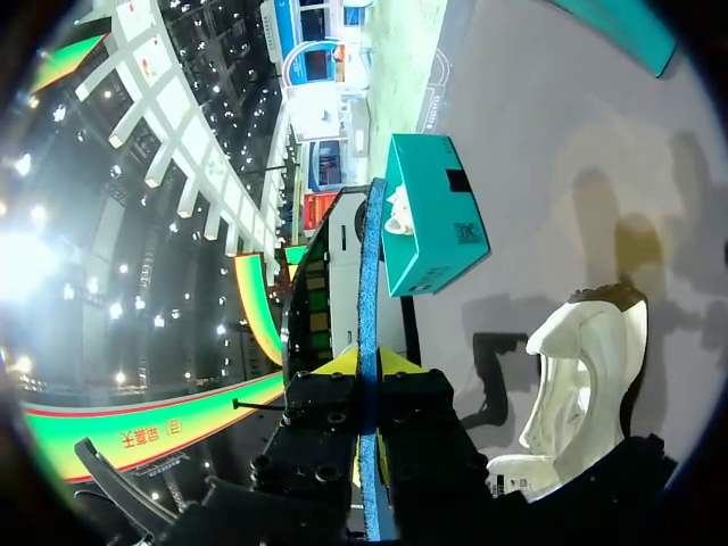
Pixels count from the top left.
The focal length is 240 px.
> I'd like the distance from the camera to point <242, 316>. I need it in m. Just the number.
6.52
> How far from the camera would you say point <266, 241> is (m)? Just the number.
7.35
> Compute the depth of point <263, 240> in camera coordinates. I need it in m. Just the number.
7.34
> If I drew a straight line from point <242, 316> to point <266, 241>, how long would it be (m)? Just the number.
2.52
> closer one? point <321, 294> / point <547, 284>
point <547, 284>
> how far is it point <240, 73> to point <321, 294>
I need it in m. Just the number.
9.09
> From the camera, how far is point <395, 61> (m)? Just the number.
2.95
